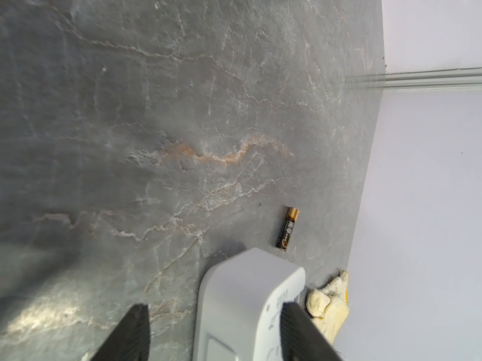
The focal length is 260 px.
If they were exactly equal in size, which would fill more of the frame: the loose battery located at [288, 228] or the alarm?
the alarm
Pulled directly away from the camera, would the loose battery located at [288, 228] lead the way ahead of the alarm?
yes
